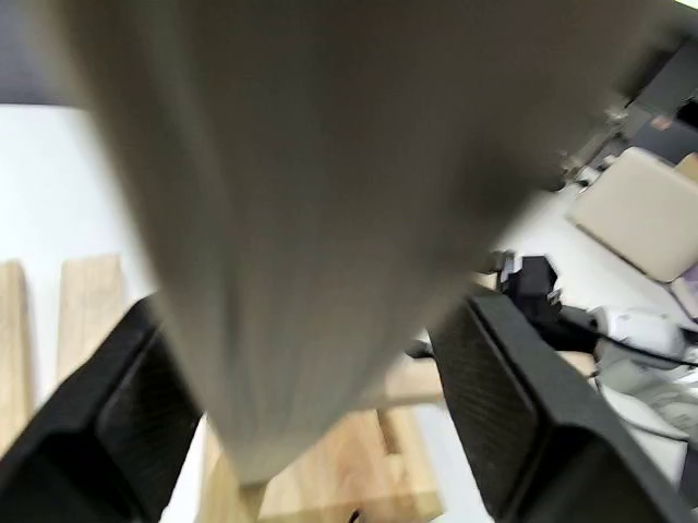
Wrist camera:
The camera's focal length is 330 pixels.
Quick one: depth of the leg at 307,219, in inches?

about 1.8 inches

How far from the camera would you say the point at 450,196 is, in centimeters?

about 4.8 centimeters

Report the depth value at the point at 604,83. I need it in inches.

about 1.6 inches

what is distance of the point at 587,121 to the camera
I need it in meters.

about 0.044 meters

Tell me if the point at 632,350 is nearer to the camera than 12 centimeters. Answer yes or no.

no

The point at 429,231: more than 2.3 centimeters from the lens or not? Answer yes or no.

yes

